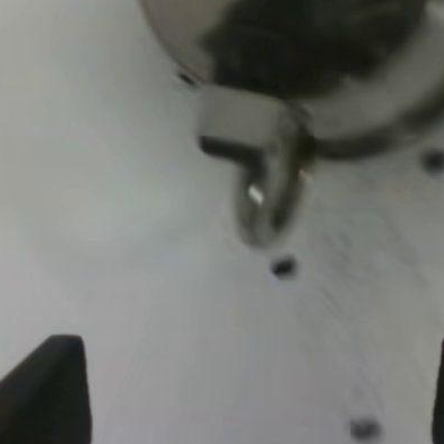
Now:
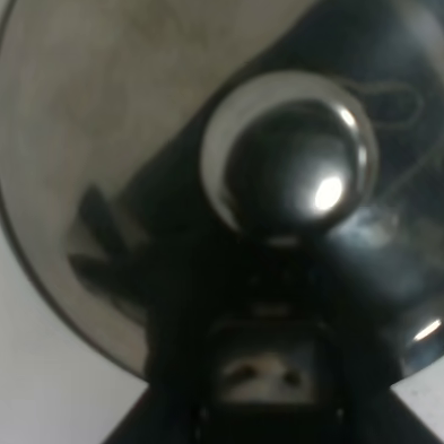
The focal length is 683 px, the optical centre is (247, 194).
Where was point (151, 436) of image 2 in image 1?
on the gripper
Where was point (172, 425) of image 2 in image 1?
on the gripper
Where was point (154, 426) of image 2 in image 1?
on the gripper
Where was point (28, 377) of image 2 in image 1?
[95, 166]
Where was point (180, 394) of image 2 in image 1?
on the gripper
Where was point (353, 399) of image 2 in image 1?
on the gripper
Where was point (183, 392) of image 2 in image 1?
on the gripper
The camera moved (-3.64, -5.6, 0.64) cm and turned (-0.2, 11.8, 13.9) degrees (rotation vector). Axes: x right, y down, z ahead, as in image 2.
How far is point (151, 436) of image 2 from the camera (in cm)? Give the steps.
In image 1: it moves with the camera, so can't triangulate
Estimated depth ≈ 8.6 cm
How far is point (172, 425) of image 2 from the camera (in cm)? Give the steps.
In image 1: it moves with the camera, so can't triangulate
Estimated depth ≈ 9.0 cm
